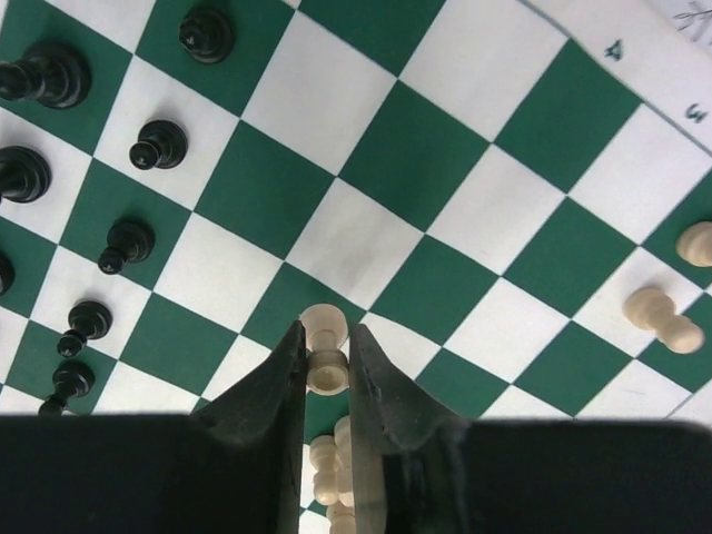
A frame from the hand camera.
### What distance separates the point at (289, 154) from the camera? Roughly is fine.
6 inches

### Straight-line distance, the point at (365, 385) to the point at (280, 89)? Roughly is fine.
4 inches

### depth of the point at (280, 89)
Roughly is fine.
6 inches

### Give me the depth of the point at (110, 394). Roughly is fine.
8 inches

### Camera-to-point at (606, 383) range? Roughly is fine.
8 inches

